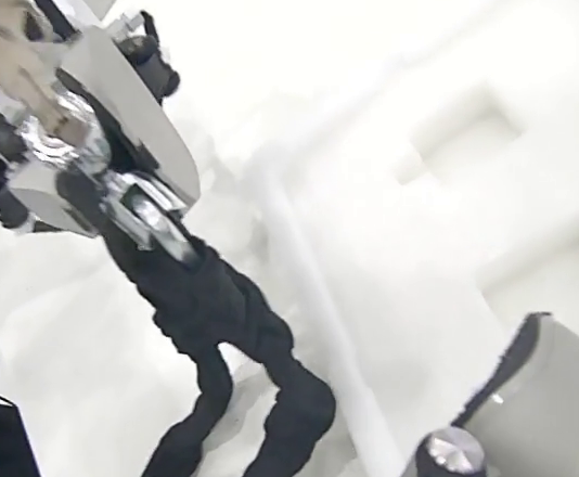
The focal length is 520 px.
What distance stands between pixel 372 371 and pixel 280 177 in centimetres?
13.1

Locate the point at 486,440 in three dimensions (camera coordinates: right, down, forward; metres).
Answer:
(0.029, 0.030, 0.079)

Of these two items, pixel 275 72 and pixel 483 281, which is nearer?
pixel 483 281

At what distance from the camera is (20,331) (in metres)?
0.466

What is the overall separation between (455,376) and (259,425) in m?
0.125

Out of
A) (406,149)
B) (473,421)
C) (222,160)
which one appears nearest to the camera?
(473,421)

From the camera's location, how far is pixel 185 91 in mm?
456

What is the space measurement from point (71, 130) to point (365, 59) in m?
0.260

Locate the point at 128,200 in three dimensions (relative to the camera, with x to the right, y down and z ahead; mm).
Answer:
(-47, -11, 146)

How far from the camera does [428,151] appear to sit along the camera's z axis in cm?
28.7

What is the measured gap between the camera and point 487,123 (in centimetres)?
27.8

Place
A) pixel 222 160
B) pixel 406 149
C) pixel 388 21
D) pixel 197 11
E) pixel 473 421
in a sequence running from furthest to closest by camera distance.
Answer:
pixel 197 11
pixel 222 160
pixel 388 21
pixel 406 149
pixel 473 421

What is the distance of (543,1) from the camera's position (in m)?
0.277

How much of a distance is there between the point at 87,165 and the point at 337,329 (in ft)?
0.519

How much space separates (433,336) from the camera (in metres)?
0.242

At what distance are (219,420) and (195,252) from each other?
18.6 cm

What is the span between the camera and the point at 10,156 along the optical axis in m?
0.178

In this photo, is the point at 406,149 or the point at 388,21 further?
the point at 388,21

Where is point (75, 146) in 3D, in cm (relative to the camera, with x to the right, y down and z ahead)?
(-5.9, -2.5, 13.8)

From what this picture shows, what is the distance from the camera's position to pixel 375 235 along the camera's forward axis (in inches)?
10.88

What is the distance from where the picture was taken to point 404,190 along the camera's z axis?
27.9cm

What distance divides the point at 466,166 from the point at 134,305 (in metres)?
0.257

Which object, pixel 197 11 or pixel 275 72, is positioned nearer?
pixel 275 72
